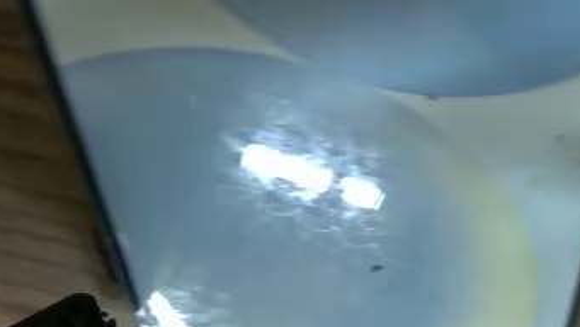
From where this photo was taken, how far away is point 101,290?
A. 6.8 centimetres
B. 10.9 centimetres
B
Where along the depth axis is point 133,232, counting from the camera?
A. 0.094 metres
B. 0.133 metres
A
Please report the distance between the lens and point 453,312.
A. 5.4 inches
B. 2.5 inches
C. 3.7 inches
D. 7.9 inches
C
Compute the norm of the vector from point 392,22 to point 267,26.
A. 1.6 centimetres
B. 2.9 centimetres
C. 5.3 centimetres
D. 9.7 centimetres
A
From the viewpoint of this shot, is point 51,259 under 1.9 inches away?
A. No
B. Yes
A
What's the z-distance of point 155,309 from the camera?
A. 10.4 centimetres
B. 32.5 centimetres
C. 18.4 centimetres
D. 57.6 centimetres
A
